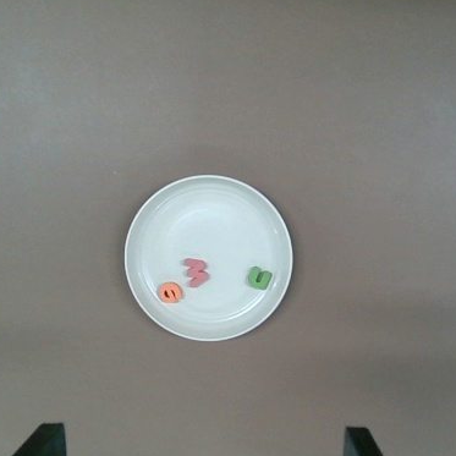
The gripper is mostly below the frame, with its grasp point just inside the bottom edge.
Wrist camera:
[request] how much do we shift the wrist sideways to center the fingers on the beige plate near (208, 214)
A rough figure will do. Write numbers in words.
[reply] two centimetres to the left
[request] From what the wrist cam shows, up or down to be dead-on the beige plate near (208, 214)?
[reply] up
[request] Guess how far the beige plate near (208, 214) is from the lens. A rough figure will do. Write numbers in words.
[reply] fifty-seven centimetres
